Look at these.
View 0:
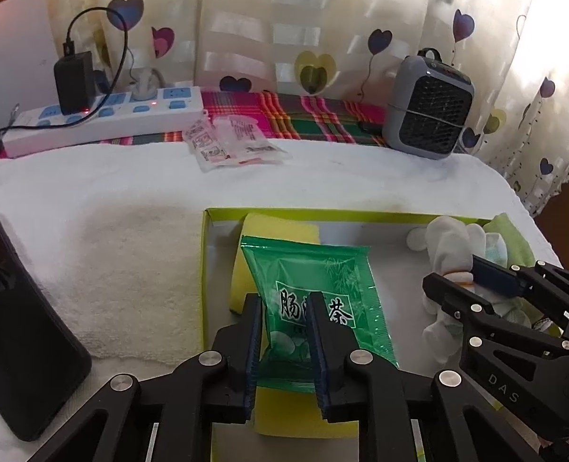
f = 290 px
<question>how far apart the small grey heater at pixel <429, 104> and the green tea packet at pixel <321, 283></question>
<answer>296 mm.</answer>
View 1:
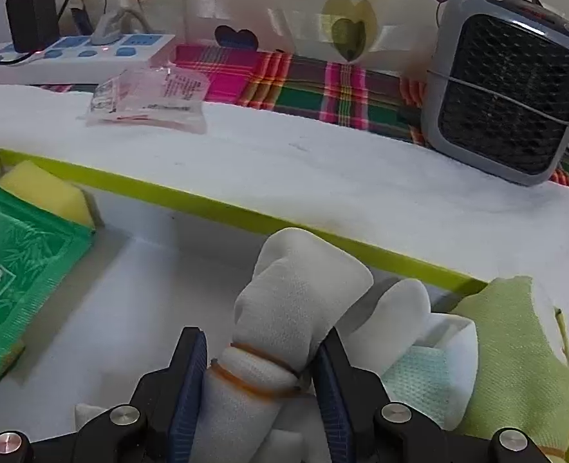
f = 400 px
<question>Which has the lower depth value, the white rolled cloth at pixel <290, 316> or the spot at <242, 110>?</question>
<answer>The white rolled cloth at pixel <290, 316>.</answer>
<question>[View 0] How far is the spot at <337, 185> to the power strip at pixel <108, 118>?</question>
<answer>250 mm.</answer>
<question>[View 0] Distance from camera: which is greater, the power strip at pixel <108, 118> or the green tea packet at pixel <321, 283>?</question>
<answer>The power strip.</answer>
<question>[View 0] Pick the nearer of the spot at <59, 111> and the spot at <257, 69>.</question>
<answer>The spot at <59, 111>.</answer>
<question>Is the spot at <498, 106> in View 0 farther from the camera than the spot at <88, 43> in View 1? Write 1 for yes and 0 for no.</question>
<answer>1</answer>
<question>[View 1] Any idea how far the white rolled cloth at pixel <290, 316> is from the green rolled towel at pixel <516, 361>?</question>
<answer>70 mm.</answer>
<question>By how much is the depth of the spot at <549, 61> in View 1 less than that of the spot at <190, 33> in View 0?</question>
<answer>97 mm.</answer>
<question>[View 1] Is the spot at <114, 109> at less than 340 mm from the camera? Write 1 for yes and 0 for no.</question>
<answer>1</answer>
